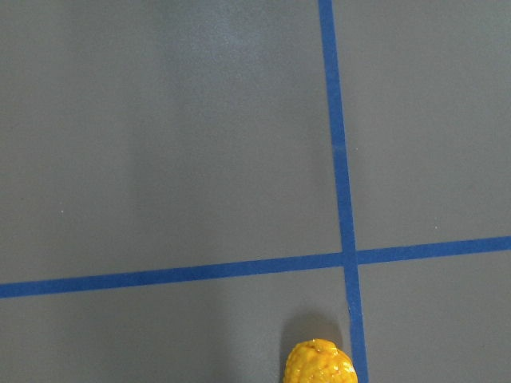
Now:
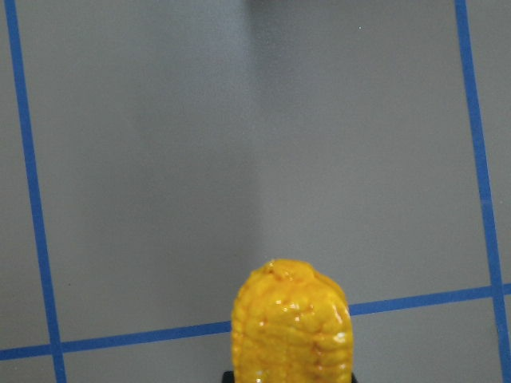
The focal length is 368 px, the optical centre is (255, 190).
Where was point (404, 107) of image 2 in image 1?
[244, 27]
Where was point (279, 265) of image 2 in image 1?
moved
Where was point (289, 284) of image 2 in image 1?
moved
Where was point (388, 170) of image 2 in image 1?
[221, 102]
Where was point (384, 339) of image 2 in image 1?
[207, 314]
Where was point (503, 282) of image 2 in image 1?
[356, 249]
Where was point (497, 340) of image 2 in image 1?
[348, 320]
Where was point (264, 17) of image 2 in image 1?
out of view
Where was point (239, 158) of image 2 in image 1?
[35, 77]
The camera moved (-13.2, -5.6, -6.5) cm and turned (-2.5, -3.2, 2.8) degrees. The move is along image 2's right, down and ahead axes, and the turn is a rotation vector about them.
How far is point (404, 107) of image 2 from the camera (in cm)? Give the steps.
Same point in image 1: (244, 27)
Lens distortion: small
With the camera's turn undone = (244, 27) rotated by (2.5, 3.2, -2.8) degrees = (256, 8)
Shift in x = 256 - 404 = -148 px
Pixels from centre = 256 - 255 = 1 px
Depth = (focal length * move right - pixels from centre * move ahead) / shift = (368 * (-13.2) - 1 * (-6.5)) / (-148) = (-4857.6 - (-6.5)) / (-148) = -4851.1 / (-148) = 32.8 cm
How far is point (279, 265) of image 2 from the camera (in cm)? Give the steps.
Same point in image 1: it moved, so can't triangulate
Depth by eye: about 15.5 cm
